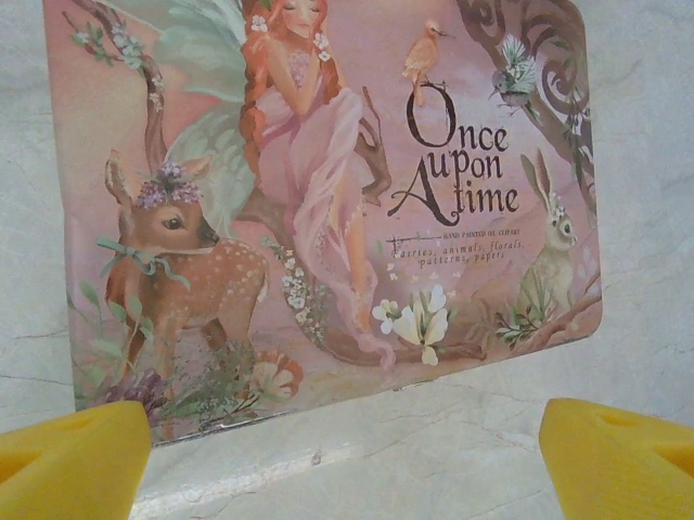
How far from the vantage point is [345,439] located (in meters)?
0.252

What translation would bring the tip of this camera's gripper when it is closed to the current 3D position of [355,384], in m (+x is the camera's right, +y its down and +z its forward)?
(0.005, 0.010, 0.065)

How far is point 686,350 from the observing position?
0.434 m

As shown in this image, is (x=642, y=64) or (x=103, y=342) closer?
(x=103, y=342)

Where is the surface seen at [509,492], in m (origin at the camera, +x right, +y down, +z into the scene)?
(0.125, 0.172, 0.313)

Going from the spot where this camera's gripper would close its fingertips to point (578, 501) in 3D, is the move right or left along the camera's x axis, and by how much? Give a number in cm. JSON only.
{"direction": "right", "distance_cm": 4.5}

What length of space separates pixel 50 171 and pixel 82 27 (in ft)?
0.301

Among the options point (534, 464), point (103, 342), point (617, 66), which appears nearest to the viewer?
point (103, 342)

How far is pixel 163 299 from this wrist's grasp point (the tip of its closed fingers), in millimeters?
68

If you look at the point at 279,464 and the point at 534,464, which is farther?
the point at 534,464

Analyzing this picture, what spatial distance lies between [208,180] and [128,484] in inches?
3.38

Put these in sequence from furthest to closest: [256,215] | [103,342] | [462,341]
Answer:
[462,341] → [256,215] → [103,342]

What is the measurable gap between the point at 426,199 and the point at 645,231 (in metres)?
0.342

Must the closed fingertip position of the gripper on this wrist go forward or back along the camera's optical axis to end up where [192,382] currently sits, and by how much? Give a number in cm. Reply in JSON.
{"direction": "forward", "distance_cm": 3.8}

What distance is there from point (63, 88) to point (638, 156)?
0.460 metres

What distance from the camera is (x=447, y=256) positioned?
0.180 metres

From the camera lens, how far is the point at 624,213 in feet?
1.269

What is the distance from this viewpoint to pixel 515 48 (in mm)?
201

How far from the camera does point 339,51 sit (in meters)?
0.158

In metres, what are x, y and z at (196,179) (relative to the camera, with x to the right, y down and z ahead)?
(-0.045, -0.026, 0.132)

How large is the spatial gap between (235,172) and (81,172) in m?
0.043

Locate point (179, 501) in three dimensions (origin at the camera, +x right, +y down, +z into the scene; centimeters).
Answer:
(-8.0, 11.9, 20.9)

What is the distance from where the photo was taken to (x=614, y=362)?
0.376m

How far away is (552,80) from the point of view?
0.696 feet

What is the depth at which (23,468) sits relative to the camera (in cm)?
6.5

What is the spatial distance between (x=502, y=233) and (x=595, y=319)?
0.265 ft

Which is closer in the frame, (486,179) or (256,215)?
(256,215)
